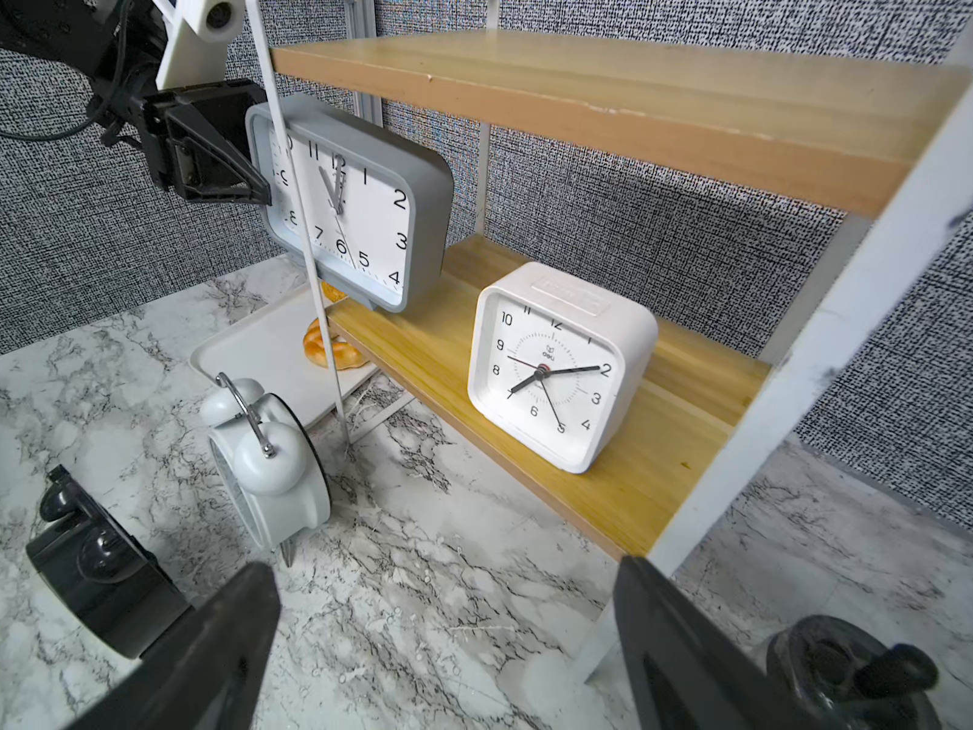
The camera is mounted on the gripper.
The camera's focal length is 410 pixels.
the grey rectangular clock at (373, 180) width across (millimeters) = 108
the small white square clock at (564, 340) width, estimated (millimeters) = 91
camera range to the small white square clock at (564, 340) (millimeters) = 212
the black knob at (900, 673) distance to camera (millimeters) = 186
